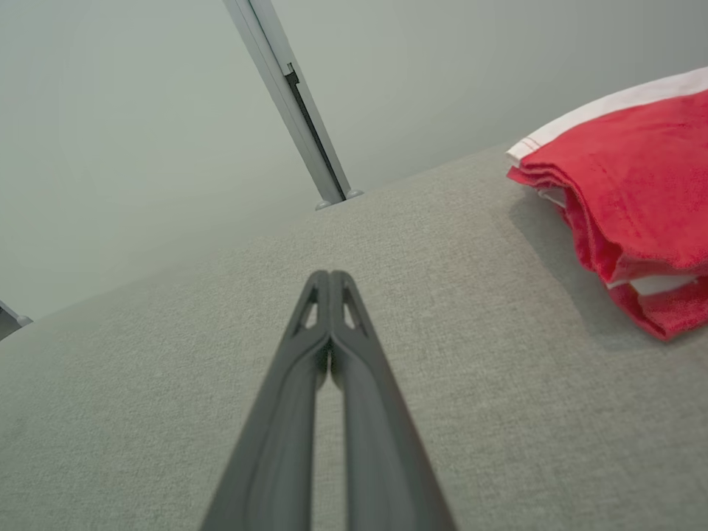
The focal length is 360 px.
Question: Along the viewing direction, how far away is pixel column 221, row 94 (inches)? A rough figure will do. Answer in a sentence.
Answer: By my estimate, pixel column 221, row 94 is 24 inches from the camera.

Question: What's the straight distance from pixel column 70, row 133 over to pixel column 290, row 271 (inches)? A rough figure will do. Answer in a sentence.
Answer: The estimated distance from pixel column 290, row 271 to pixel column 70, row 133 is 25 inches.

Question: Judge whether pixel column 70, row 133 lies more than 50 inches away from the camera.
Answer: No

Question: Which is nearest the camera out of pixel column 290, row 271 and pixel column 495, row 227? Answer in a sentence.
Answer: Pixel column 290, row 271 and pixel column 495, row 227 differ in depth, and the closer of them is pixel column 495, row 227.

Question: From the camera, how far is pixel column 134, row 147 (inches)? A rough figure will do. Answer in a sentence.
Answer: In camera coordinates, pixel column 134, row 147 has a depth of 27 inches.

